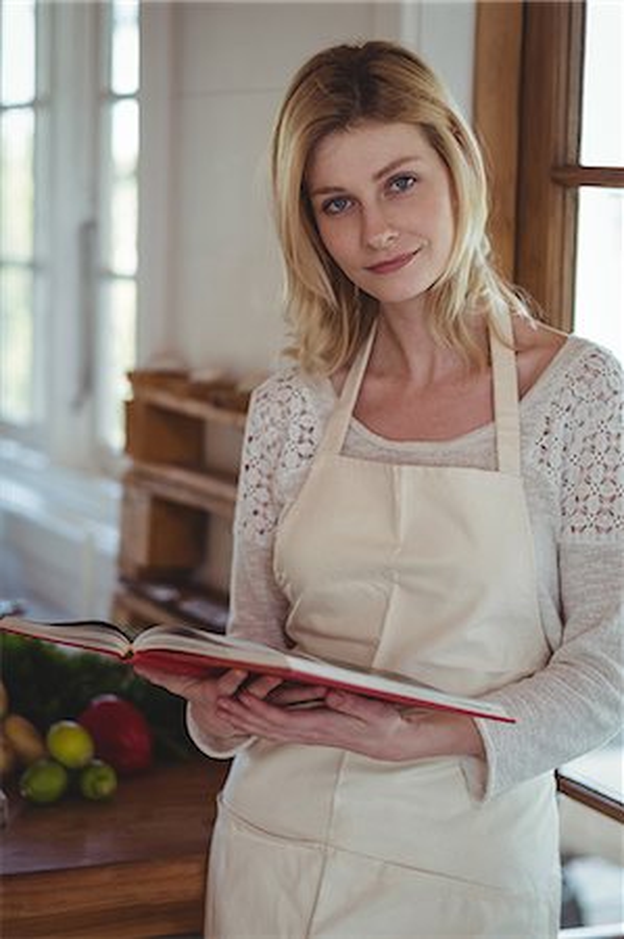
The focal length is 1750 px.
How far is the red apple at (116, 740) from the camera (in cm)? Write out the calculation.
Edge pixels: (101, 696), (137, 773)
Actual size: about 12.0 cm
Size in the image = sqrt((137 - 101)^2 + (773 - 696)^2) = 85 px
Depth = focal length * actual size / size in the image = 1750 * 12.0 / 85 = 247.1 cm
